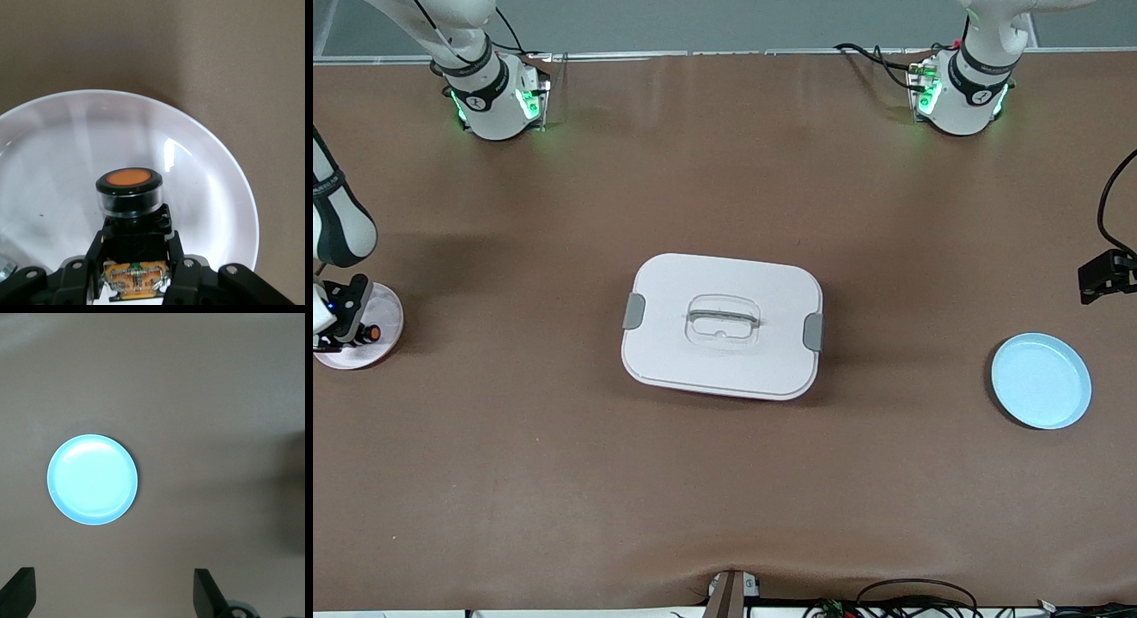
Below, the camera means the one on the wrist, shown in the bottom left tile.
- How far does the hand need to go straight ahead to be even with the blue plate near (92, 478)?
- I'd say 39.9 cm.
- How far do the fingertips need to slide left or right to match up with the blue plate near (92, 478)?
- 7.0 cm to the left, roughly.
